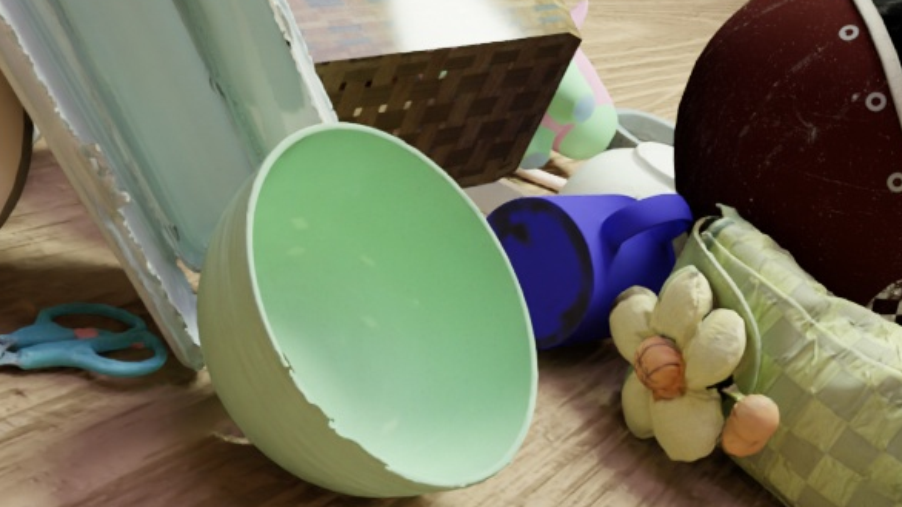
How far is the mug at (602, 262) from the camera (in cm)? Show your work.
Edges: (487, 220), (693, 220)
True size ≈ 10.9 cm
Apparent size = 693 − 487 = 206 px
Focal length ≈ 1410 px
Depth = focal length × true size ÷ apparent size = 1410 × 10.9 ÷ 206 = 74.6 cm
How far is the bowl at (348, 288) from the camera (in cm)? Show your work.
Edges: (366, 125), (366, 498)
True size ≈ 14.6 cm
Apparent size = 498 − 125 = 373 px
Depth = focal length × true size ÷ apparent size = 1410 × 14.6 ÷ 373 = 55.2 cm
